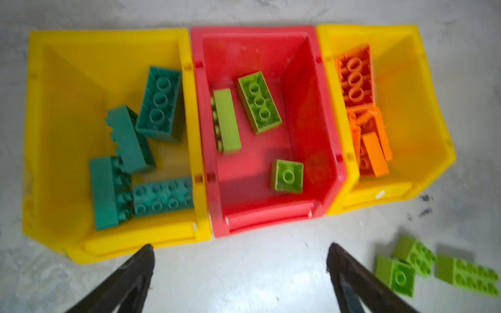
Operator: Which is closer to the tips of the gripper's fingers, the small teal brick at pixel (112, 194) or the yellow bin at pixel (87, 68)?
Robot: the small teal brick
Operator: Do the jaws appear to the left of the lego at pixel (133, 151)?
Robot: no
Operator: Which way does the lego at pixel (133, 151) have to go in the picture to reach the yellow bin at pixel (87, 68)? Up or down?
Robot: up
